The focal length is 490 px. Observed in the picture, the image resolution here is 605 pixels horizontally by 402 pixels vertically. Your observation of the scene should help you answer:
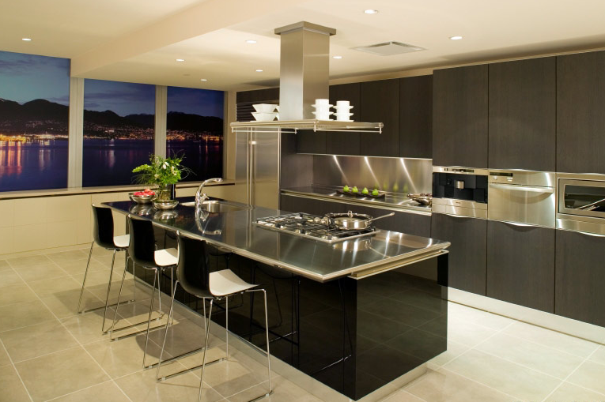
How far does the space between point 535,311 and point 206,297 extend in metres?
2.96

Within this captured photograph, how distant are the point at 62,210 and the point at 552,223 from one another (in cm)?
603

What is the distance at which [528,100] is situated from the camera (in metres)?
4.19

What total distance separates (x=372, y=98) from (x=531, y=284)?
2830 millimetres

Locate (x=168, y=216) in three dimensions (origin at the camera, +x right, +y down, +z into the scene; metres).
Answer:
(-1.20, 0.14, 4.38)

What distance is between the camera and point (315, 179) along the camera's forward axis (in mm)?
7341

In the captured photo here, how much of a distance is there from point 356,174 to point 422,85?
1816mm

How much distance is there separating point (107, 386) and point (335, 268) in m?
1.76

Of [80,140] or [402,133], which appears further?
[80,140]

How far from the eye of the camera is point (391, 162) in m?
6.32

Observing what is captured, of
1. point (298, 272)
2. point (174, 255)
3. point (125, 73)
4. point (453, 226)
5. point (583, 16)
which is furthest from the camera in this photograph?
point (125, 73)

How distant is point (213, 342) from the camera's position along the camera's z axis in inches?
152

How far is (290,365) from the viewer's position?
3.21 meters

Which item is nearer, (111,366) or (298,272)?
(298,272)

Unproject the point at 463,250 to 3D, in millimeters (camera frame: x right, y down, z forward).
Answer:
(1585, 490, 4724)

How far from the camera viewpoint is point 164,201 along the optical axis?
471 centimetres

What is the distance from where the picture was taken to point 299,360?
10.3 ft

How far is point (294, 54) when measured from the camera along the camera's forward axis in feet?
12.3

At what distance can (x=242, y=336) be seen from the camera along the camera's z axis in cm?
365

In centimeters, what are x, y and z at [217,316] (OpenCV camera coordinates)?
(-69, 94, 396)

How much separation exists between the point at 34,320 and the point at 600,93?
16.8ft

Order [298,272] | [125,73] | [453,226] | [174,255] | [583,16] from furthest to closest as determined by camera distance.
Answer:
[125,73]
[453,226]
[174,255]
[583,16]
[298,272]

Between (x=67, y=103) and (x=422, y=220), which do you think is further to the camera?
(x=67, y=103)
